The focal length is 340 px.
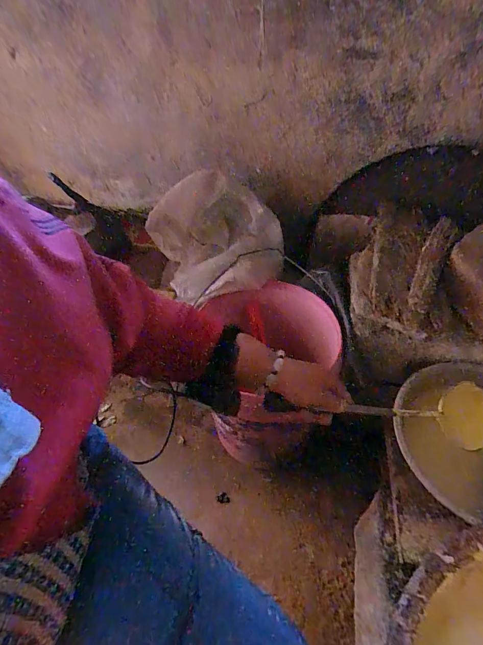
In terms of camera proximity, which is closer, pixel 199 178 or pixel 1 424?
pixel 1 424

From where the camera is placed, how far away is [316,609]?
669mm

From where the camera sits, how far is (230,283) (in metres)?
0.74

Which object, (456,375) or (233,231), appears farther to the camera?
(233,231)

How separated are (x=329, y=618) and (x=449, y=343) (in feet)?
1.89

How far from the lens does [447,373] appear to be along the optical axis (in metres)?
0.66

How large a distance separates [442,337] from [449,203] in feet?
0.78

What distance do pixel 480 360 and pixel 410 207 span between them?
0.31 meters

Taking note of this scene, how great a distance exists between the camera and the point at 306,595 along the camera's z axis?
687 mm

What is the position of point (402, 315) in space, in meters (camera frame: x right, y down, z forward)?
(0.294, -0.014, 0.618)

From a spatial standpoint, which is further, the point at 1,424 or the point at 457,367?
the point at 457,367

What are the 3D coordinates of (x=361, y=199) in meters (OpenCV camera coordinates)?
(0.224, -0.229, 0.632)

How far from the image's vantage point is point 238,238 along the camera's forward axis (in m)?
0.82

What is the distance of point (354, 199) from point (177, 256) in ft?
1.37

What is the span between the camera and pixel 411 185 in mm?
582

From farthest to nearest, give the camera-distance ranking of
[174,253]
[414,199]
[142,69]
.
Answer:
[174,253]
[414,199]
[142,69]

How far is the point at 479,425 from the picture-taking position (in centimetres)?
62.5

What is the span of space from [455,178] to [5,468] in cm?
69.0

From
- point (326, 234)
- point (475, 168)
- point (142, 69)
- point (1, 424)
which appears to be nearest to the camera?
point (1, 424)

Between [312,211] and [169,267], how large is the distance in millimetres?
342

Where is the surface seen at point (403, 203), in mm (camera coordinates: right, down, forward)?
(292, -215, 612)

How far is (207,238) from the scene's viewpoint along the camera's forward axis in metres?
0.83

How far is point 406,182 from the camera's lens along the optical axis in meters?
0.58
